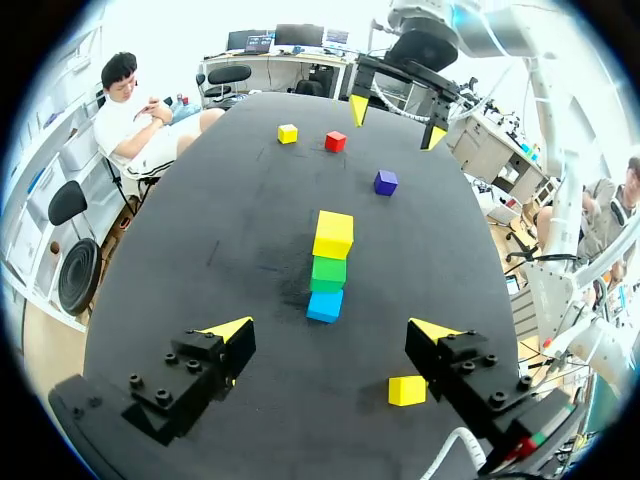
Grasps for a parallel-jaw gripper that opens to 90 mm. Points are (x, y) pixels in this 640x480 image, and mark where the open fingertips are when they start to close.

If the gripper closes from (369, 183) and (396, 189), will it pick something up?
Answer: Yes

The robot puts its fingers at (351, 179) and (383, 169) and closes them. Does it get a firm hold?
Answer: No

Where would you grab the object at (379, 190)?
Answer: [[369, 188], [398, 192]]

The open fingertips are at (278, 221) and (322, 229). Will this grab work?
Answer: No

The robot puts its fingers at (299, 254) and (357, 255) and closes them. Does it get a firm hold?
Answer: Yes

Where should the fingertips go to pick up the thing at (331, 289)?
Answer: [[303, 260], [352, 267]]

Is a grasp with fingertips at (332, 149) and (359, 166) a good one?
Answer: No

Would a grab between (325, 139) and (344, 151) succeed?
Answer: Yes

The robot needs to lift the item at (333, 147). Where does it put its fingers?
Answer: [[324, 137], [346, 153]]

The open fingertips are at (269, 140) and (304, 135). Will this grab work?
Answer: Yes

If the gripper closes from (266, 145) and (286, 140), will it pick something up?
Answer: No

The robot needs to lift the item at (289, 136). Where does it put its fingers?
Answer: [[274, 137], [301, 137]]

